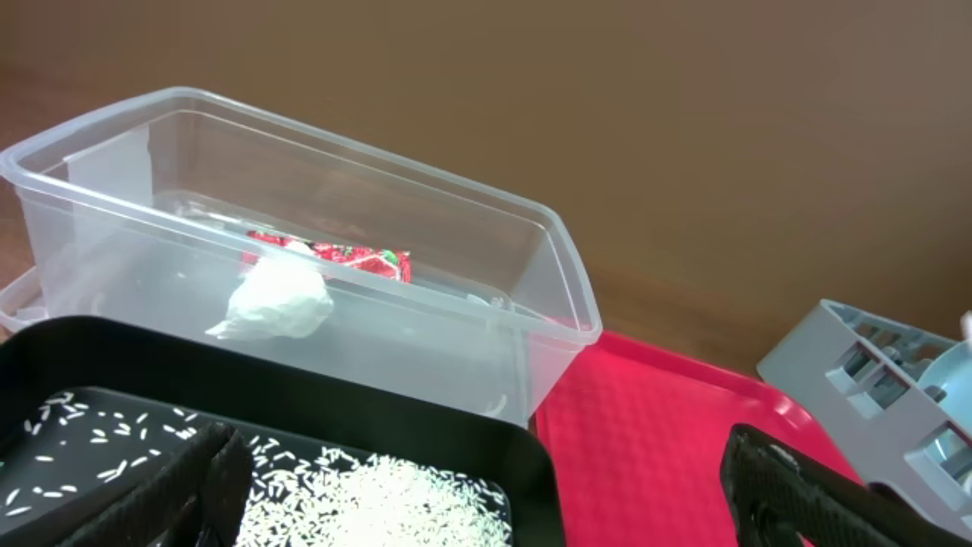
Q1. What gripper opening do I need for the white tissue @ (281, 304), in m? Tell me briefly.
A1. The white tissue @ (281, 304) has a width of 0.053 metres.

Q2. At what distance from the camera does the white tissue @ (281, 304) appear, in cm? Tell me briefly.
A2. Looking through the camera, the white tissue @ (281, 304) is about 25.7 centimetres away.

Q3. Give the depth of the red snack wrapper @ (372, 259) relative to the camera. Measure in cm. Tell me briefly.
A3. The red snack wrapper @ (372, 259) sits 41.8 centimetres from the camera.

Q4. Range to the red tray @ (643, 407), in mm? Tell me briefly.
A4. The red tray @ (643, 407) lies at roughly 411 millimetres from the camera.

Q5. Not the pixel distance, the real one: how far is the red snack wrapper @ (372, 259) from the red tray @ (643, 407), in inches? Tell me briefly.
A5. distance from the red snack wrapper @ (372, 259) to the red tray @ (643, 407) is roughly 10.2 inches

